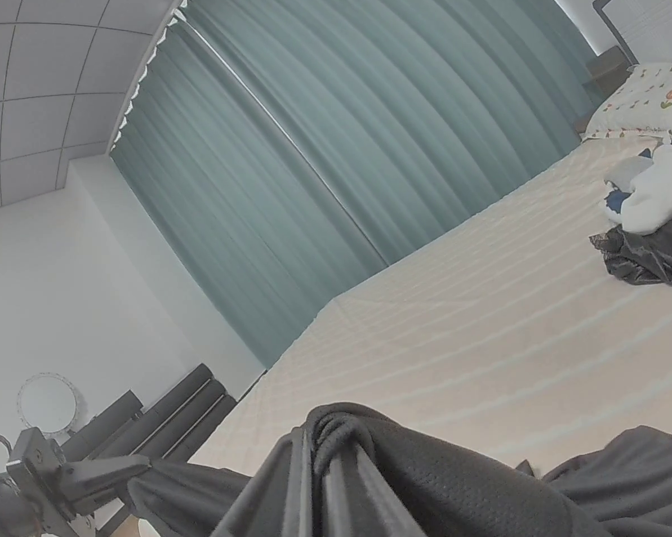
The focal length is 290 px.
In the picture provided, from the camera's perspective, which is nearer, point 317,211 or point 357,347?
point 357,347

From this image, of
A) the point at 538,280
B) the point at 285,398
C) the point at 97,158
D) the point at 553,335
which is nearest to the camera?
the point at 553,335

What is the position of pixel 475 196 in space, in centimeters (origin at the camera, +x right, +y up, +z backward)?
(78.5, 40.5, -154.7)

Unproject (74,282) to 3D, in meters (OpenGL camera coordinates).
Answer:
(-2.315, -0.105, -1.993)

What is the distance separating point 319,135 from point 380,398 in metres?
1.612

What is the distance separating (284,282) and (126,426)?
1636 mm

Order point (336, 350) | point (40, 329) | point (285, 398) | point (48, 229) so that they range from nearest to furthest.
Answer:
1. point (285, 398)
2. point (336, 350)
3. point (40, 329)
4. point (48, 229)

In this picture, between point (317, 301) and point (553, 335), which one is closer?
point (553, 335)

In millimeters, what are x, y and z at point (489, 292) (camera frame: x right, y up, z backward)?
(343, -52, -613)

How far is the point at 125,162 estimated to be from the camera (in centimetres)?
244.0

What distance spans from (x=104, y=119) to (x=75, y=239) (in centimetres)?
118.5

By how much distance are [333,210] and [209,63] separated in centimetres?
143.4

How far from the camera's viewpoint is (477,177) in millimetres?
1504

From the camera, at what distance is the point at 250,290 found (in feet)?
7.929

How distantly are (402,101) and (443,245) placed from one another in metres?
0.871

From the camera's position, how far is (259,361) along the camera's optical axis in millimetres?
2736

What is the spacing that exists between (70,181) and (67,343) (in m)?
1.660

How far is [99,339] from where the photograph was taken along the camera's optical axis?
6.441ft

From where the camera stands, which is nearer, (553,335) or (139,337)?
(553,335)

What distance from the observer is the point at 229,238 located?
2.283m

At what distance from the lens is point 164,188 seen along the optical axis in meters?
2.348

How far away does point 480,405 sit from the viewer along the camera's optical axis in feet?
1.183

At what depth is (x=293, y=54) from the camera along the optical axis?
61.59 inches
